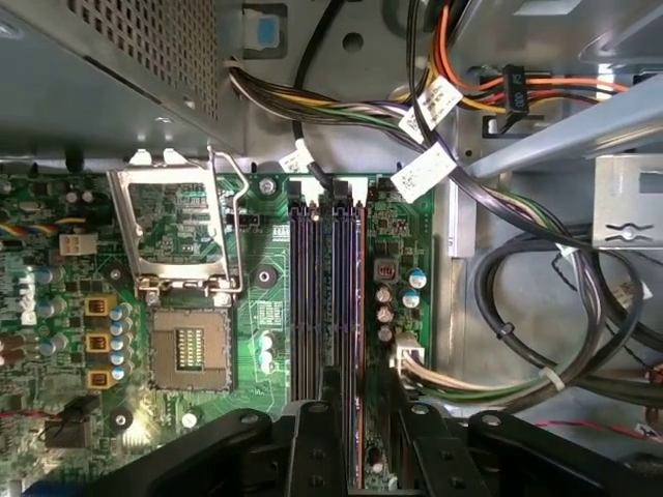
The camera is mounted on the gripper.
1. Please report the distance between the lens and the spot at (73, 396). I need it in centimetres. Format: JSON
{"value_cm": 20.8}
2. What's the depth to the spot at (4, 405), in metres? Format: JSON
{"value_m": 0.210}
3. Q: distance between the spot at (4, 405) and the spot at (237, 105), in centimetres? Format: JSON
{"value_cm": 19.5}
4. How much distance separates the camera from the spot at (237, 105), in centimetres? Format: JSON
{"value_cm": 19.1}
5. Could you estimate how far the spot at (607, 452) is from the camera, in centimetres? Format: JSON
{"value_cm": 20.5}
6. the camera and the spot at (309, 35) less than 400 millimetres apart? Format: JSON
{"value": true}
